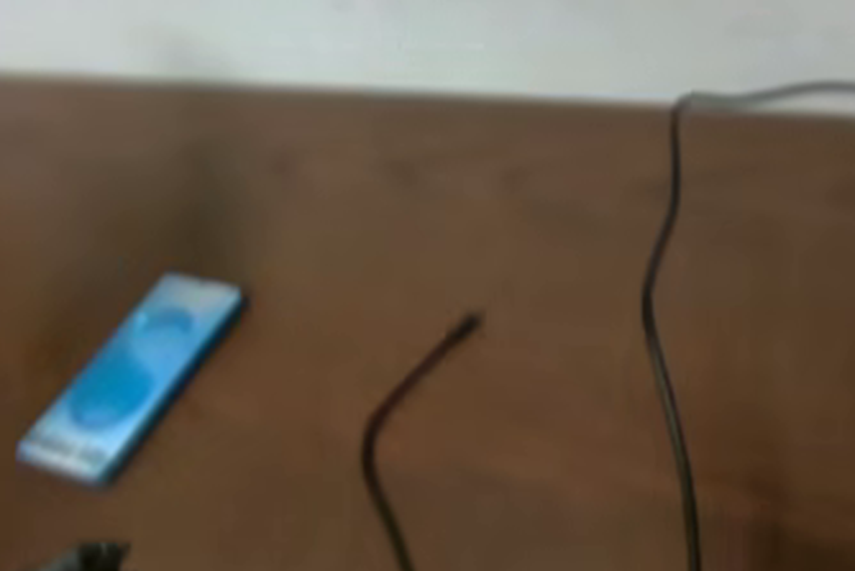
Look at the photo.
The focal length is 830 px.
Before I go further, how long is the phone @ (85, 434) (millimeters)? Format: JSON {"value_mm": 156}
The phone @ (85, 434) — depth (millimeters)? Format: JSON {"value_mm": 507}
